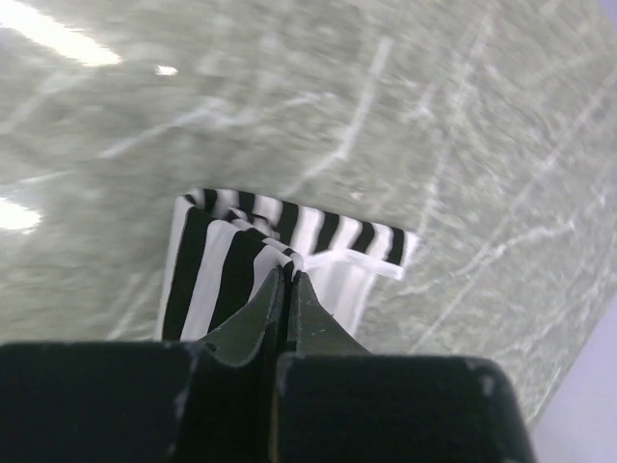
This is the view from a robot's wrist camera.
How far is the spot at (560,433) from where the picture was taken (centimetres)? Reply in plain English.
The estimated depth of the spot at (560,433) from the camera is 66.8 cm.

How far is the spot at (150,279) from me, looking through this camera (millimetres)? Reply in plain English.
Seen from the camera, the spot at (150,279) lies at a depth of 274 mm.

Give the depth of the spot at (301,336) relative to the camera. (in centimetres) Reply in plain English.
From the viewpoint of this photo, the spot at (301,336) is 8.3 cm away.

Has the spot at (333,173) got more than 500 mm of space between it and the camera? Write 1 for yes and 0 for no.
0

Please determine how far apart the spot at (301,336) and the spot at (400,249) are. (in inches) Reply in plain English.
From the spot at (301,336) to the spot at (400,249) it is 12.1 in.

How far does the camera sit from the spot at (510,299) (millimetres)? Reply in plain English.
The z-distance from the camera to the spot at (510,299) is 501 mm.

